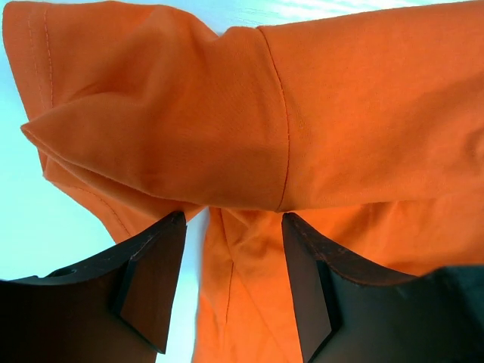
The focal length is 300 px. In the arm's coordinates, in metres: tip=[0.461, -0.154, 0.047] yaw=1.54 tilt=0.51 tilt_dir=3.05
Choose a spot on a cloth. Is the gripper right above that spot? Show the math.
Cloth: at (343, 121)
Where the gripper would land: (232, 206)
Error right in the picture ≈ 0.053 m
Error up in the picture ≈ 0.048 m
Picture right, in the arm's axes = (cos(yaw), sin(yaw)) = (cos(1.54), sin(1.54)) = (0.031, 1.000)
Picture up, in the arm's axes = (-sin(yaw), cos(yaw)) = (-1.000, 0.031)
Move = error right × picture right + error up × picture up = 0.053 × (0.031, 1.000) + 0.048 × (-1.000, 0.031) = (-0.046, 0.054) m
Goal = tip + move = (0.461, -0.154) + (-0.046, 0.054) = (0.415, -0.100) m
Distance to move = √((-0.046)² + 0.054²) = 0.071 m
Lined up (within 0.02 m)? 0.071 ≥ 0.02, so no
